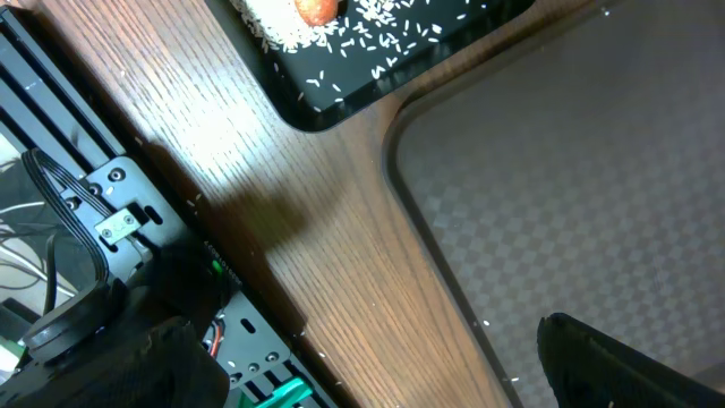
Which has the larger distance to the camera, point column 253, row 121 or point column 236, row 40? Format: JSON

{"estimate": "point column 253, row 121"}

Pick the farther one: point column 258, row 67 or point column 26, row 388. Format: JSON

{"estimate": "point column 258, row 67"}

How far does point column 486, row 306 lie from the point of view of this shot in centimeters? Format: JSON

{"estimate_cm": 33.7}

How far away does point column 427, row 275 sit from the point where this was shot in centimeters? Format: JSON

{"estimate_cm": 32.4}

